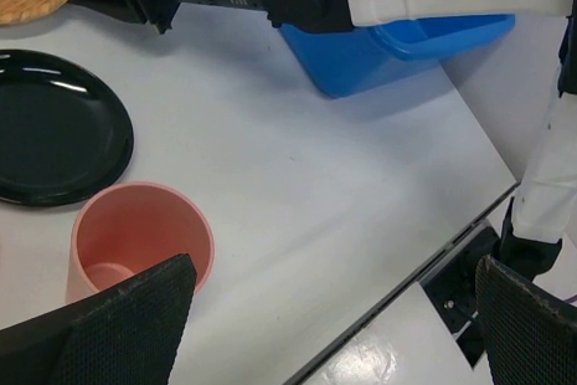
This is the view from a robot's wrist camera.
If the camera wanted to lean toward the pink cup, which way would it lean, left or right?

Left

Which edge of the pink cup, left or right as the camera sees it, should a person grab to hold it at the end farthest from the gripper?

Left

